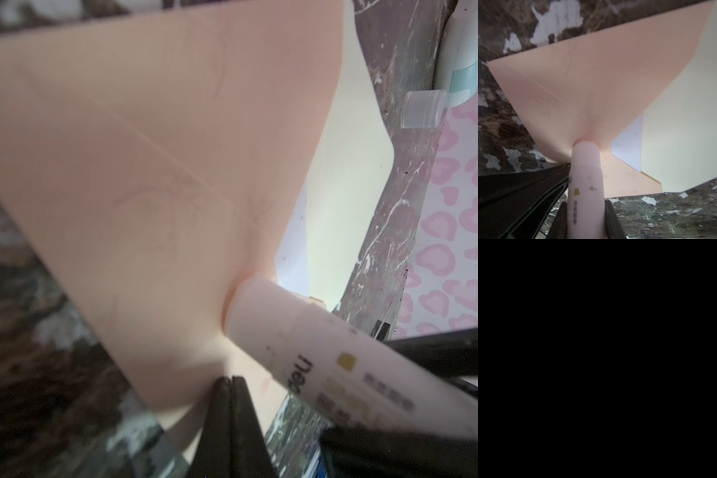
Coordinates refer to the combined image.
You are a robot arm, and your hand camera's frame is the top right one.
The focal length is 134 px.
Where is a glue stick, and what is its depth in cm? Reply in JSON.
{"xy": [585, 180], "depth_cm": 8.6}
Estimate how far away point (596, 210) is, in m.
0.076
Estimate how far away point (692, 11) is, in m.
0.060
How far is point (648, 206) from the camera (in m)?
0.176
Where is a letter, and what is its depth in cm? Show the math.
Position in the image: (629, 148)
Opposite edges: (612, 141), (641, 142)
Size in the image = sqrt((641 - 612)**2 + (142 - 141)**2) = 29 px
Real size ~ 2.4 cm
Distance = focal length * real size / size in the image = 134 * 2.4 / 29 = 11.1 cm
